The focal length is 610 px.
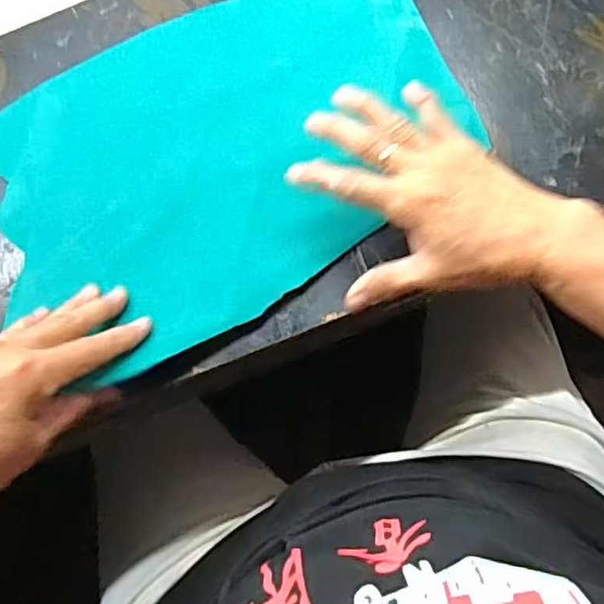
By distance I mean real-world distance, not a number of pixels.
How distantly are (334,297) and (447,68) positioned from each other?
0.200 metres

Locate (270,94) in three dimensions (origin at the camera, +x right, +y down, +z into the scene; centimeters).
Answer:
(-2.1, -16.1, 45.2)

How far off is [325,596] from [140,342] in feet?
0.597

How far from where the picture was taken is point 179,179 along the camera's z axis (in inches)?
17.42

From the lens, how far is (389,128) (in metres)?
0.372

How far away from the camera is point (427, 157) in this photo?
36.3 cm

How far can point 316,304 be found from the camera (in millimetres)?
416

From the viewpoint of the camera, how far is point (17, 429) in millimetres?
337

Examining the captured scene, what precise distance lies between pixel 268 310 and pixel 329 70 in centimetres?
19.2

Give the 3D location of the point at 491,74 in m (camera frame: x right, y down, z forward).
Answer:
(0.149, -0.179, 0.446)

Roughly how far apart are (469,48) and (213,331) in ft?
0.955

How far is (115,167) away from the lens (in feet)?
1.466

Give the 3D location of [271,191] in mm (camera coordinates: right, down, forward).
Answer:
(-19, -82, 431)

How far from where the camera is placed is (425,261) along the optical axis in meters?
0.360

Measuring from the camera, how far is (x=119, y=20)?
18.83 inches

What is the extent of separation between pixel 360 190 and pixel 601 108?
0.220m

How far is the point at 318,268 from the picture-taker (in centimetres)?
41.5

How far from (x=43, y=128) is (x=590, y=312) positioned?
39.4cm
